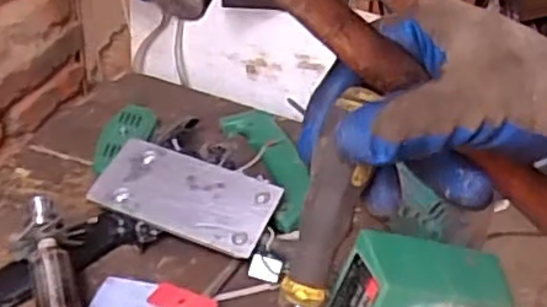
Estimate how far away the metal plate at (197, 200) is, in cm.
67.1
